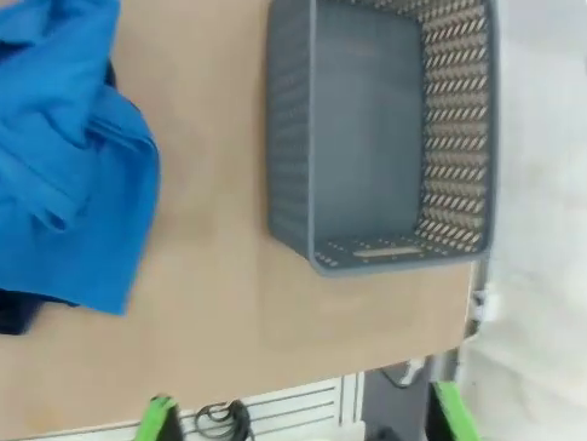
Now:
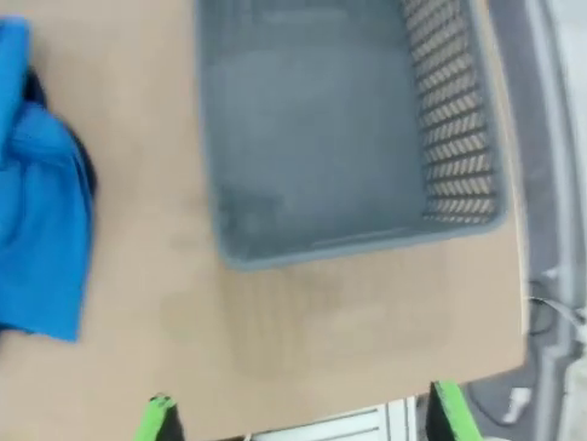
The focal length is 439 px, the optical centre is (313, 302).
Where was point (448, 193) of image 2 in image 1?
[441, 219]
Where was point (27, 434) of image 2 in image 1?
[55, 402]
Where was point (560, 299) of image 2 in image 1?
hidden
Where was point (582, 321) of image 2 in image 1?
[479, 302]
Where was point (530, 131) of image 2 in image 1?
hidden
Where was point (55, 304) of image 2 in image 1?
[107, 280]
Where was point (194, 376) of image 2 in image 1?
[225, 346]
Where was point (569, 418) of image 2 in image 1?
[459, 386]
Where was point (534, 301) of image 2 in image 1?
hidden
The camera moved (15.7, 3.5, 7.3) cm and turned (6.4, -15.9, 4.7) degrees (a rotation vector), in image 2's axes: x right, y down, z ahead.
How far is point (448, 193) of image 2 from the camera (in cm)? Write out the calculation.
In image 1: (441, 219)
Lens distortion: too large to triangulate
Depth ~ 38.4 cm
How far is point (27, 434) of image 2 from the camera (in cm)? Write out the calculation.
In image 1: (55, 402)
Lens distortion: too large to triangulate
Depth ~ 38.3 cm
